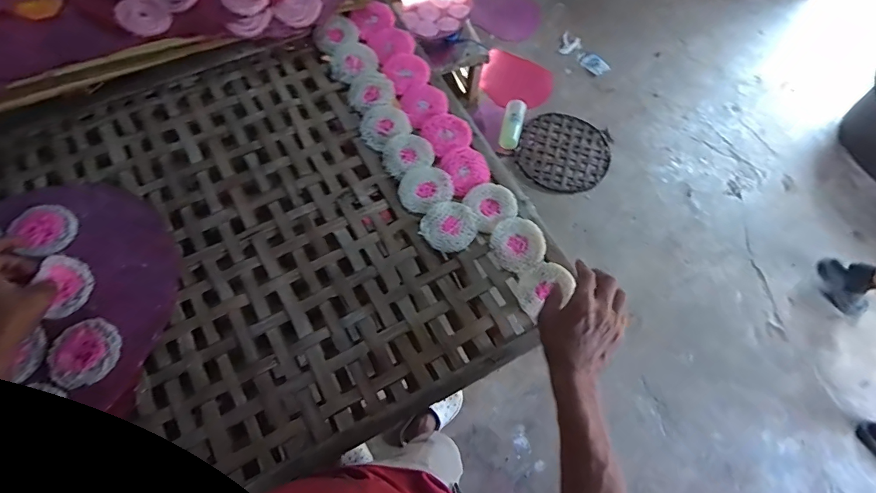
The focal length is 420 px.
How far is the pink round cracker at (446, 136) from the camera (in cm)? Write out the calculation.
Endpoints: (427, 140), (468, 124)
Physical size ~ 7.1 cm
Size in the image = sqrt((468 - 427)**2 + (140 - 124)**2) = 44 px
Depth = focal length * physical size / size in the image = 420 * 7.1 / 44 = 67.8 cm
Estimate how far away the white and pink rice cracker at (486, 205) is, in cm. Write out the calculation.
Endpoints: (477, 226), (516, 199)
Physical size ~ 7.0 cm
Size in the image = sqrt((516 - 477)**2 + (226 - 199)**2) = 47 px
Depth = focal length * physical size / size in the image = 420 * 7.0 / 47 = 62.6 cm
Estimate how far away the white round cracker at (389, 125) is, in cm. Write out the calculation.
Endpoints: (362, 138), (404, 112)
Physical size ~ 7.9 cm
Size in the image = sqrt((404 - 362)**2 + (138 - 112)**2) = 49 px
Depth = focal length * physical size / size in the image = 420 * 7.9 / 49 = 67.7 cm
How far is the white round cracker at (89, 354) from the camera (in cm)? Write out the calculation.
Endpoints: (47, 355), (120, 354)
Physical size ~ 9.1 cm
Size in the image = sqrt((120 - 47)**2 + (355 - 354)**2) = 73 px
Depth = focal length * physical size / size in the image = 420 * 9.1 / 73 = 52.4 cm
